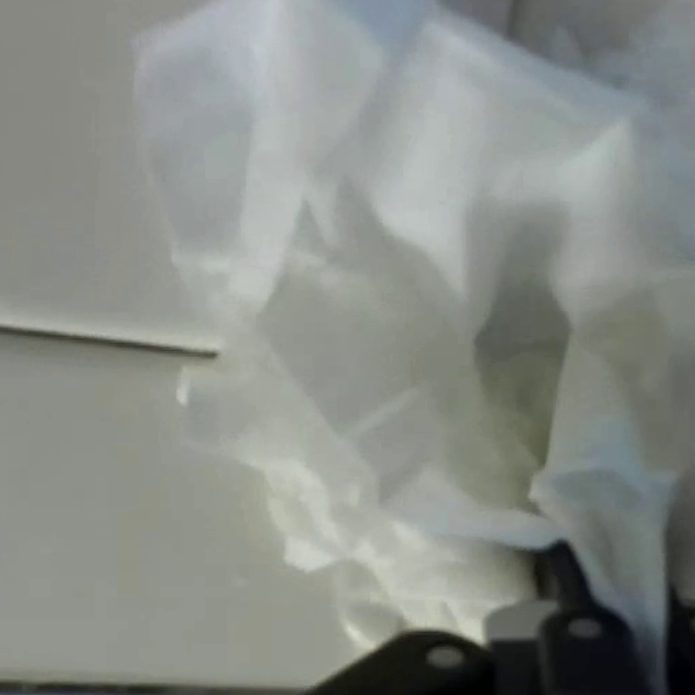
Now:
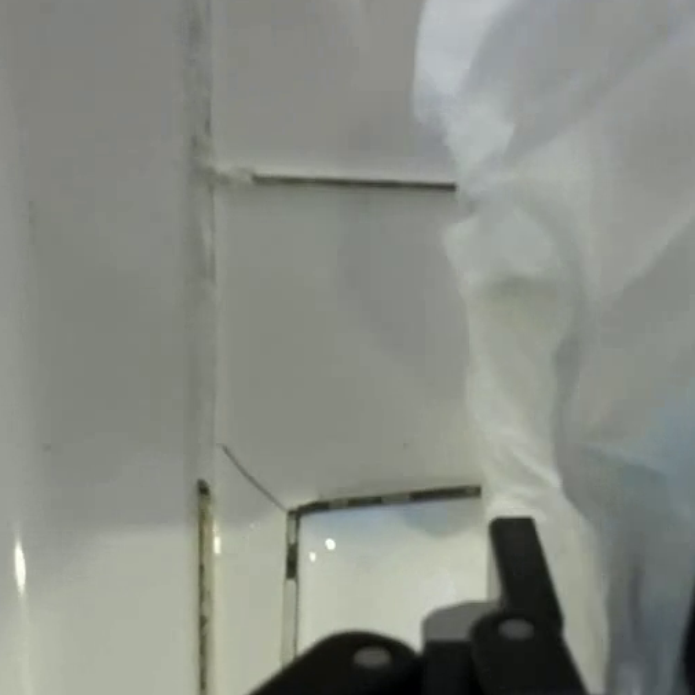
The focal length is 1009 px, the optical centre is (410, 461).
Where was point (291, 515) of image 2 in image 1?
out of view
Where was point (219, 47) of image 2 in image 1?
out of view
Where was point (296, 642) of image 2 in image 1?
out of view
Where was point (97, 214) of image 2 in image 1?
out of view
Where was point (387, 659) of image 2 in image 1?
on the gripper
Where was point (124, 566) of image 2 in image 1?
out of view
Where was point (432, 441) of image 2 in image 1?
out of view
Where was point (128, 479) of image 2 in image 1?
out of view
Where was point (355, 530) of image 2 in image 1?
out of view
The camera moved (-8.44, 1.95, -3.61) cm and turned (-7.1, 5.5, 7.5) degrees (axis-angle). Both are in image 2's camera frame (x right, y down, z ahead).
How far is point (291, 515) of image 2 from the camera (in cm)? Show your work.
In image 1: out of view, so can't triangulate
Estimated depth ≈ 18.3 cm
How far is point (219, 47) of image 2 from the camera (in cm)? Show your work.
In image 1: out of view, so can't triangulate
Estimated depth ≈ 15.0 cm
